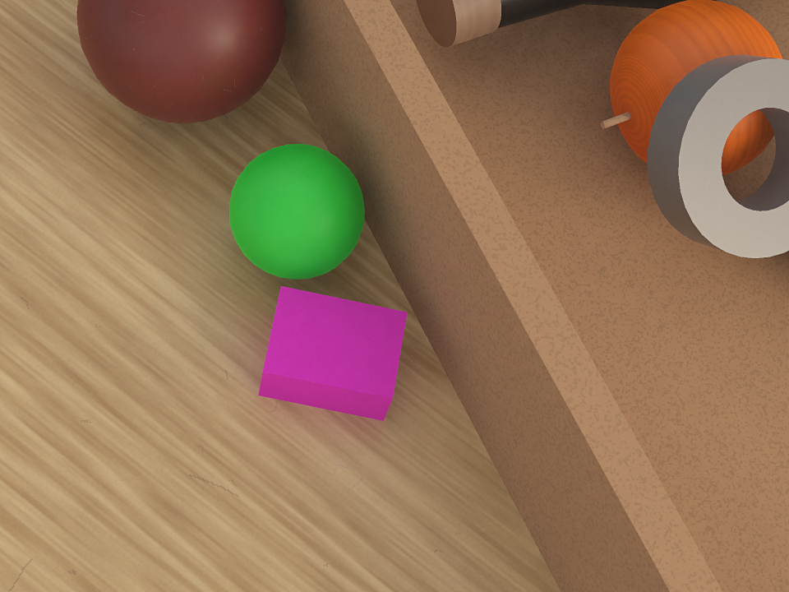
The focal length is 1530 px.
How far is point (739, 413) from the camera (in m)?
0.499
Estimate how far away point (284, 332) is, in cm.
46.9
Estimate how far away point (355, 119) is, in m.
0.485
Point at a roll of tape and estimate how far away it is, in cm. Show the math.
Location: (698, 153)
Endpoints: (718, 57), (718, 249)
Apparent size = 249 - 57 = 192 px
Real size ≈ 5.9 cm
Distance from the camera = focal length · real size / apparent size = 1530 · 5.9 / 192 = 47.0 cm
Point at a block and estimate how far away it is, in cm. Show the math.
Location: (333, 353)
Endpoints: (269, 340), (397, 366)
Apparent size = √((397 - 269)² + (366 - 340)²) = 131 px
Real size ≈ 4.0 cm
Distance from the camera = focal length · real size / apparent size = 1530 · 4.0 / 131 = 46.7 cm
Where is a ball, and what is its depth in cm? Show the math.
Location: (297, 211)
Endpoints: (248, 163), (344, 259)
Apparent size = √((344 - 248)² + (259 - 163)²) = 136 px
Real size ≈ 4.2 cm
Distance from the camera = focal length · real size / apparent size = 1530 · 4.2 / 136 = 47.2 cm
